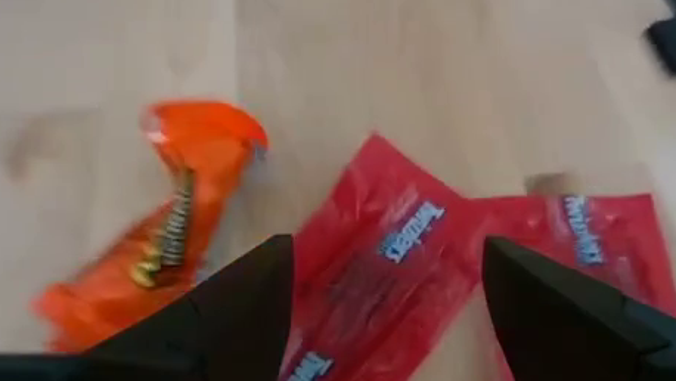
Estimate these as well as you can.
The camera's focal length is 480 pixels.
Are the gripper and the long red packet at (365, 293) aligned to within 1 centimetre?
no

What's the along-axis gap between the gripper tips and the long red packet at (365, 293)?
22 millimetres

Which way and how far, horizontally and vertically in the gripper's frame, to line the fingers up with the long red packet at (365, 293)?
7 millimetres left; 24 millimetres down

